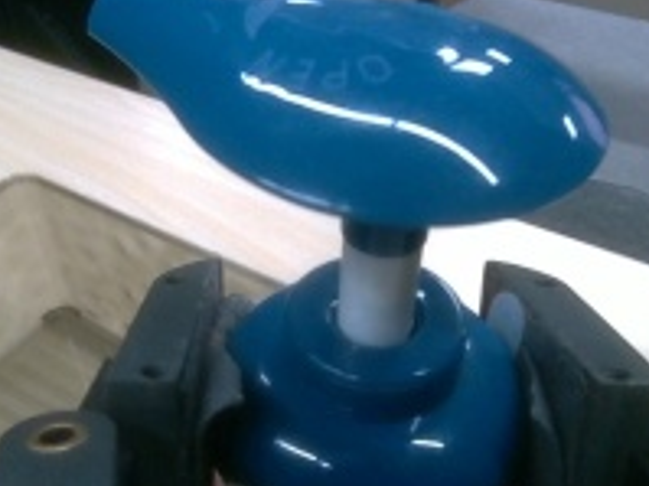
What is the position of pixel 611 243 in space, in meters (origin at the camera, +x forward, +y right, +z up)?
(1.472, 0.581, -0.001)

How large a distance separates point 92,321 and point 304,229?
123mm

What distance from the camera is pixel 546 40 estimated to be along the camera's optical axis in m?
2.170

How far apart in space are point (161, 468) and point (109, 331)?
10.74 inches

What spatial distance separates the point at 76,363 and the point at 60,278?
0.041m

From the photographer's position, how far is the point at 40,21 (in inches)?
55.32

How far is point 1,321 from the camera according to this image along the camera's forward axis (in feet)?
0.999

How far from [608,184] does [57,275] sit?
1513 millimetres

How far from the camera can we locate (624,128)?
179.7cm

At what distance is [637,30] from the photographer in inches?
87.80

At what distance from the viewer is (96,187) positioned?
41.3cm

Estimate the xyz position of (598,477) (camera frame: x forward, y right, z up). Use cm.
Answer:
(7.1, 2.7, -2.3)

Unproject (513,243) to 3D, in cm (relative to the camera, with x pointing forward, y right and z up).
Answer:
(38.2, 10.0, 0.0)

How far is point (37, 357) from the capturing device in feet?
1.021

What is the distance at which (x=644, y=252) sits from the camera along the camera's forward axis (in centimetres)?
144.9

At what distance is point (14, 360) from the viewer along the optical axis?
1.015 feet
